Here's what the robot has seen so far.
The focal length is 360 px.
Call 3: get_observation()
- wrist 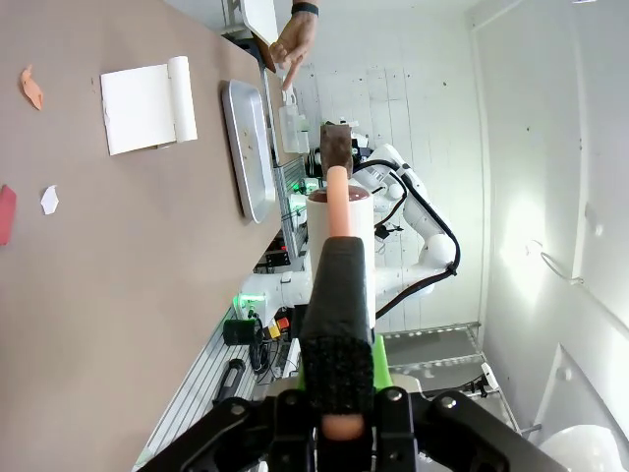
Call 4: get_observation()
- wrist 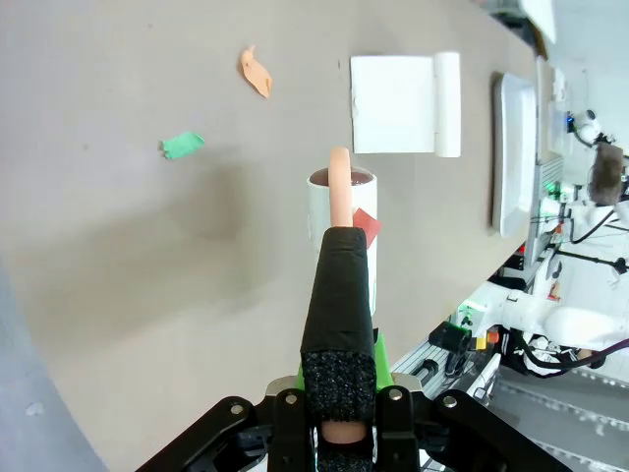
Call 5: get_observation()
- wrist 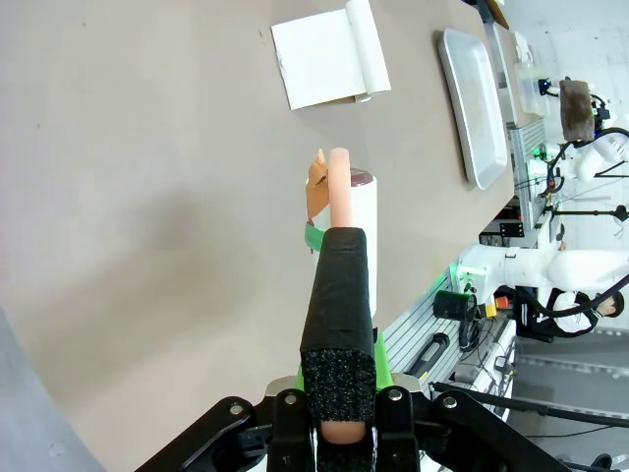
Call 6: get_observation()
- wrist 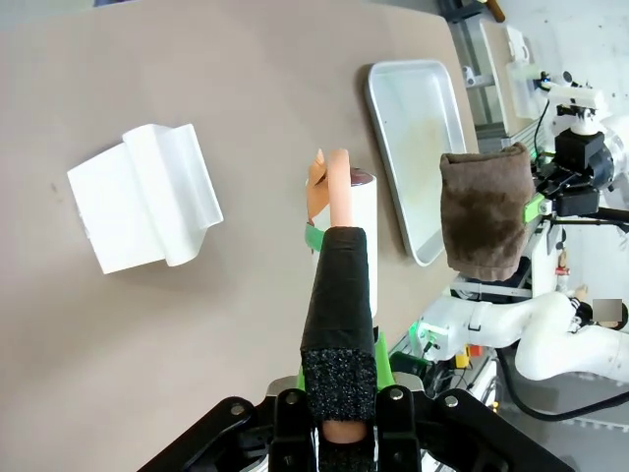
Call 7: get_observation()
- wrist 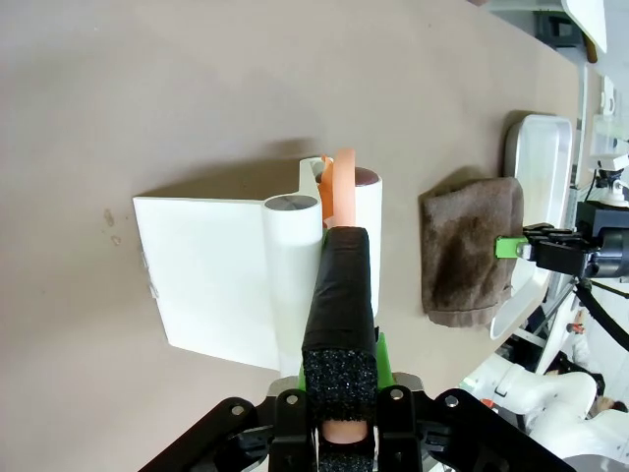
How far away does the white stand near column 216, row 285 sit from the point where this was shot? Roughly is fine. 18 centimetres
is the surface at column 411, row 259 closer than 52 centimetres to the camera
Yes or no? yes
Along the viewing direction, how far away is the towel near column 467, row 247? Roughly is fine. 36 centimetres
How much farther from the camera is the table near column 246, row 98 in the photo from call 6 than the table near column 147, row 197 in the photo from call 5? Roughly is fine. 11 centimetres
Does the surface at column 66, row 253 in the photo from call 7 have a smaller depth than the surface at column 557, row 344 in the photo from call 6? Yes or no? yes
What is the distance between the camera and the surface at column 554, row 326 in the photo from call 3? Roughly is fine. 232 centimetres
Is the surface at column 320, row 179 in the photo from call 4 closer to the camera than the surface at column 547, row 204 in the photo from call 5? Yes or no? yes
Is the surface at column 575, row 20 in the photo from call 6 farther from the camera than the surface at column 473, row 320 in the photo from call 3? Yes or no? no
